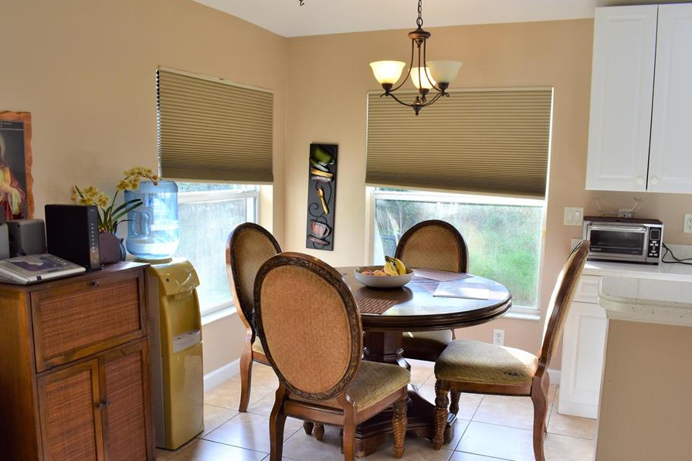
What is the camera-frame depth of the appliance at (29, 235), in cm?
252.3
